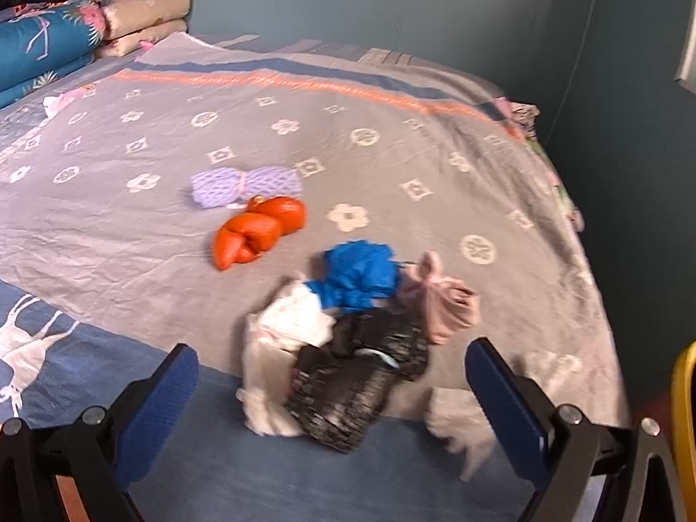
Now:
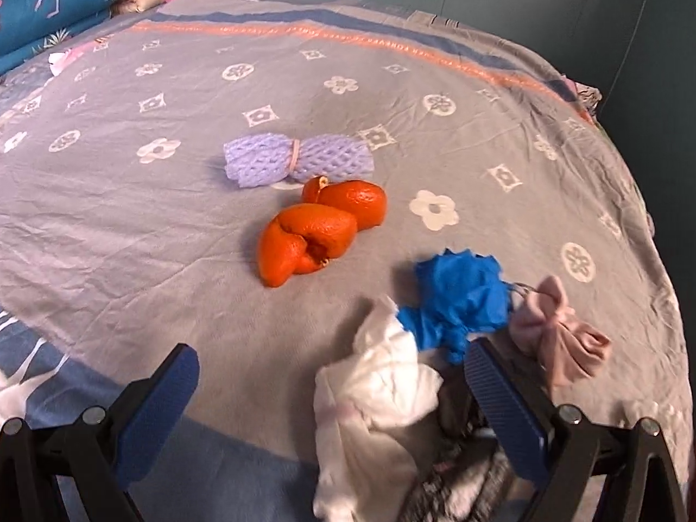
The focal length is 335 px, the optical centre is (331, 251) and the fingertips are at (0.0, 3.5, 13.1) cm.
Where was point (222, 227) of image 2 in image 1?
[191, 235]
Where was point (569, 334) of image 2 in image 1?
[439, 291]
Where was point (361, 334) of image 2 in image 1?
[278, 295]
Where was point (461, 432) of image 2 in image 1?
[344, 353]
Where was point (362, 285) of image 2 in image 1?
[287, 269]
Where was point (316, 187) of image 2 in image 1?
[254, 203]
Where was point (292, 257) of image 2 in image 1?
[235, 249]
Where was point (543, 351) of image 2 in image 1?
[421, 306]
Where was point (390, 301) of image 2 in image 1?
[302, 275]
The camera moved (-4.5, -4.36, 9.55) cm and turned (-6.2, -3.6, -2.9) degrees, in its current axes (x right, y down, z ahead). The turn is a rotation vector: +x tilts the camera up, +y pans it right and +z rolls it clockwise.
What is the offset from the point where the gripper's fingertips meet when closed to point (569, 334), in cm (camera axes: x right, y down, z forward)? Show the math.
Match in image 1: (439, 291)
Lens distortion: too large to triangulate
Estimated depth ≈ 16.8 cm
Right of the camera ≈ 15.1 cm
Down from the camera ≈ 5.3 cm
From the fingertips = (right, down, depth) − fingertips = (15.1, 5.3, 16.8) − (0.0, 3.5, 13.1) = (15.1, 1.8, 3.7) cm
Would closing now pinch that exact spot? no
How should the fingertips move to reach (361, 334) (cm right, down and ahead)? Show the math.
Match in image 1: (278, 295)
Lens distortion: small
Corrected for the turn = (278, 295) rotated by (6.2, 3.6, 2.9) degrees = (299, 256)
Disparity in y = 256 − 334 = -78 px
Pixels from centre = 256 − 251 = 5 px
Depth = (focal length × move down − pixels from centre × move ahead) / disparity = (335 × (-4.36) − 5 × 9.55) / (-78) = (-1460.6 − 47.75) / (-78) = -1508.35 / (-78) = 19.3 cm
Right of the camera = (x − centre x) × depth / focal length = (361 − 331) × 19.3 / 335 = 1.7 cm
Down from the camera = (y − centre y) × depth / focal length = (334 − 251) × 19.3 / 335 = 4.8 cm
From the fingertips = (right, down, depth) − fingertips = (1.7, 4.8, 19.3) − (0.0, 3.5, 13.1) = (1.7, 1.3, 6.2) cm
Would closing now pinch that exact spot? no
